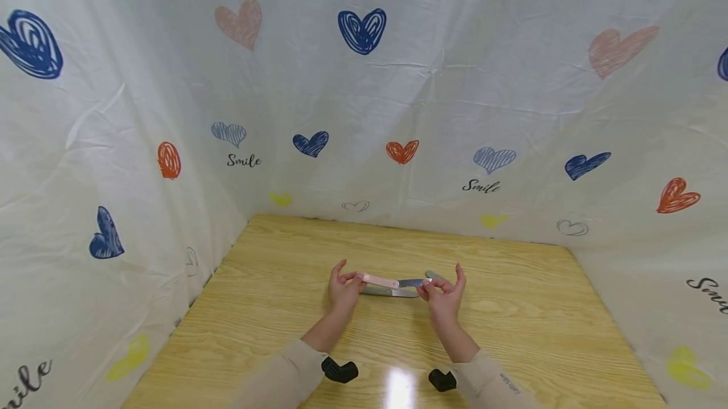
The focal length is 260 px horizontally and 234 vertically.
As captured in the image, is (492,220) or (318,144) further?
(492,220)

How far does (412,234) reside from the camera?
0.848 meters

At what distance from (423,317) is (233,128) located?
67.2 cm

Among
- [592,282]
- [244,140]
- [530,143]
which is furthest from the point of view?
[592,282]

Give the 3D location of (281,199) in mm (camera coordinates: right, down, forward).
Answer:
(-256, -17, 797)

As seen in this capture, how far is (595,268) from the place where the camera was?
0.748 m

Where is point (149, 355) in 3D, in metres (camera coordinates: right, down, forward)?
(-0.419, 0.322, 0.509)

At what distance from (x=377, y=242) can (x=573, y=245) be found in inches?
24.17

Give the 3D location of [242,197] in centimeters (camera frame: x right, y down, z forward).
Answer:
(-37.3, -2.6, 79.2)

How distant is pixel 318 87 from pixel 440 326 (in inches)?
21.81

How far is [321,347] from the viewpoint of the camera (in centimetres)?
46.2

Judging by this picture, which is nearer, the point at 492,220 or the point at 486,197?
the point at 486,197

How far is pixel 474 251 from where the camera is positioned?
811 millimetres

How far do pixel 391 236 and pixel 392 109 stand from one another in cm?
45.2

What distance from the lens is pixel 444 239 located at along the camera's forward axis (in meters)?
0.839

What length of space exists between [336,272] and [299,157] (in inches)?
12.85

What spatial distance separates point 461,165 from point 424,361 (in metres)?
0.482

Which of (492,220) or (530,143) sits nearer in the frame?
(530,143)

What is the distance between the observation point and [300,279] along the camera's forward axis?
692 mm

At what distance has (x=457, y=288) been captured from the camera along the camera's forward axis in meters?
0.557

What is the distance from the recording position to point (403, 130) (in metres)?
0.545

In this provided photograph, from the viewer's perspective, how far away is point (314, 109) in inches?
21.72

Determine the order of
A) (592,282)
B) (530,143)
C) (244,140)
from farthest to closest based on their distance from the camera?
(592,282) > (244,140) > (530,143)
